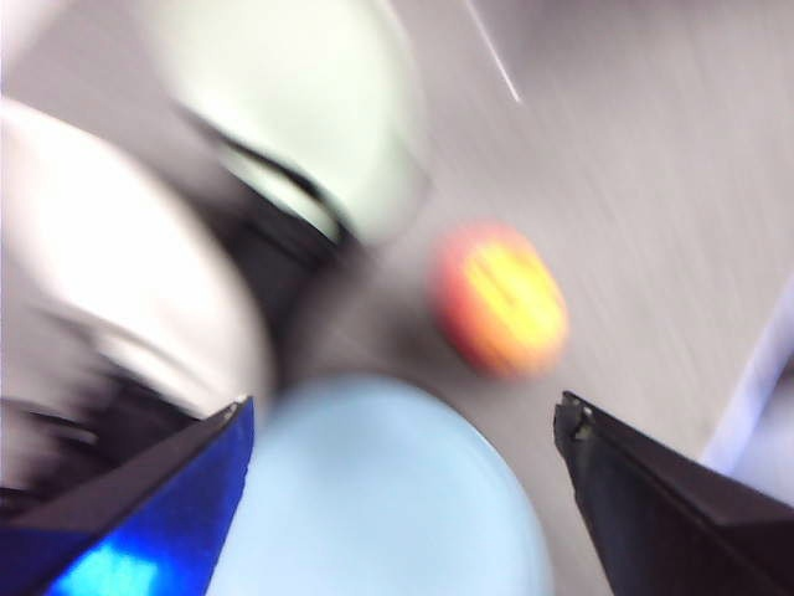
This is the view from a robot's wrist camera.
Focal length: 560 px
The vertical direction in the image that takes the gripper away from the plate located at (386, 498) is up.
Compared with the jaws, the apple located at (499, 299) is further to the right in the image.
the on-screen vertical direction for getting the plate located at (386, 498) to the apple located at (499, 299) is up
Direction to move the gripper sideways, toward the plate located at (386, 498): left.
